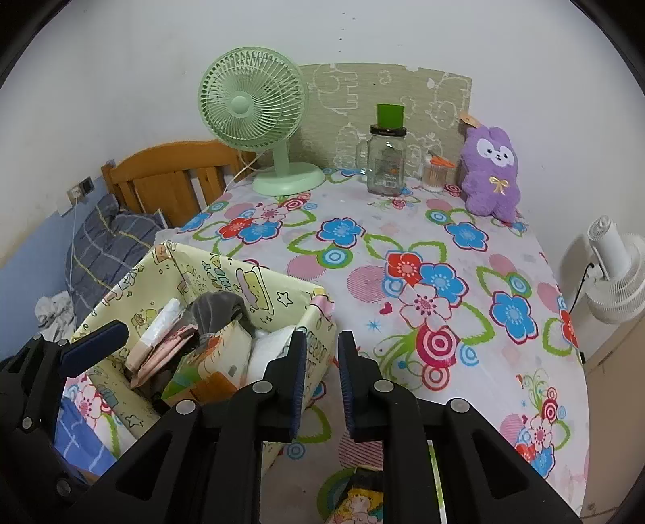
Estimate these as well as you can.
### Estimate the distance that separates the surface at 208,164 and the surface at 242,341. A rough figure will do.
0.71 metres

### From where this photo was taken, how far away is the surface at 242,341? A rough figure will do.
0.17 metres

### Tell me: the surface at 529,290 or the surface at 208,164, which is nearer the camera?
the surface at 529,290

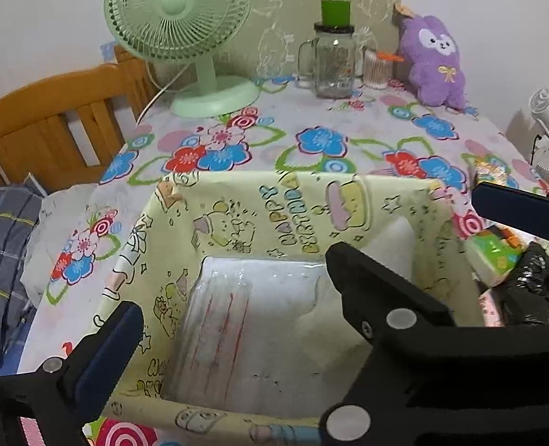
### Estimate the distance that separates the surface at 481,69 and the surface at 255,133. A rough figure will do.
0.65 metres

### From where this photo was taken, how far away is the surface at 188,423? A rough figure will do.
0.09 metres

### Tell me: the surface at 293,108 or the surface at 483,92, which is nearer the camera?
the surface at 293,108

